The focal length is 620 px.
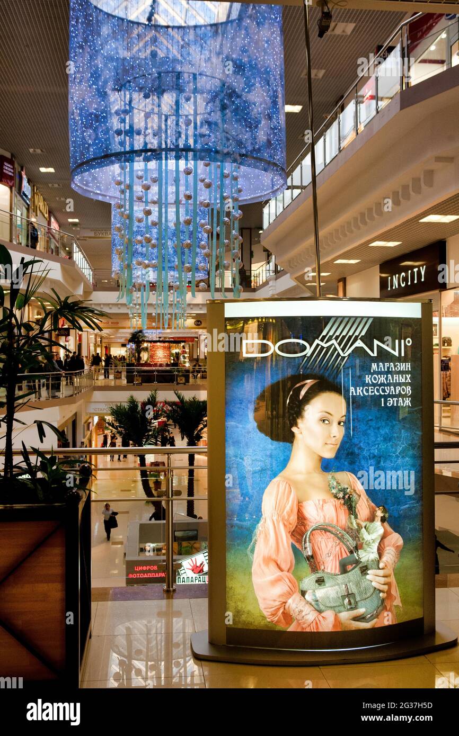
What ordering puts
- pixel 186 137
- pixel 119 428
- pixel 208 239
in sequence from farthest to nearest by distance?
pixel 119 428 > pixel 208 239 > pixel 186 137

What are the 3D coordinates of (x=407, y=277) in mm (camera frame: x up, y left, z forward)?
(1587, -3123, 10812)

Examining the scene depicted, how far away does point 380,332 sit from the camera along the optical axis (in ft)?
9.47

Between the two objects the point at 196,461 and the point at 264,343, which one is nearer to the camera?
the point at 264,343

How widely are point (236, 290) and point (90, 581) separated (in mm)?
3228

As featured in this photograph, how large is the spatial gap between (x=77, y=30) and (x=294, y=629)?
4908 mm

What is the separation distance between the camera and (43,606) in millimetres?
2490

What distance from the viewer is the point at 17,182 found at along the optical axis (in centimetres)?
1688

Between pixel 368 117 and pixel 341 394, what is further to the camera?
pixel 368 117

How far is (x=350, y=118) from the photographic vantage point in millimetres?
7840

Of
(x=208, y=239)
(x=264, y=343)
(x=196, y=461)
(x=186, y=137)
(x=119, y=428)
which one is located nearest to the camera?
(x=264, y=343)

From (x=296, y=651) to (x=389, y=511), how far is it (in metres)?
0.75

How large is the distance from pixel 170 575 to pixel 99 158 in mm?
3351

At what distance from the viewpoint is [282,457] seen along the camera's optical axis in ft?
9.16

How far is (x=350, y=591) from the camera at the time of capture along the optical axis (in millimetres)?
2766

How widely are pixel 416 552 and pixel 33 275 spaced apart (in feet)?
43.4

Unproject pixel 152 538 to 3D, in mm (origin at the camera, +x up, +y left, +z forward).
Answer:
(-1485, 667, 5363)

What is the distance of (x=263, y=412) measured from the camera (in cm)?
281

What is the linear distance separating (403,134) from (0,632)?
20.8ft

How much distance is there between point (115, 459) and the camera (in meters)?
21.7

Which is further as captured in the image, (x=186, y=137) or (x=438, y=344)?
(x=438, y=344)

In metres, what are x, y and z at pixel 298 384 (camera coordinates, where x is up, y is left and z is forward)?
(-0.08, -0.31, 2.80)

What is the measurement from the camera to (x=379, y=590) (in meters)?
2.82
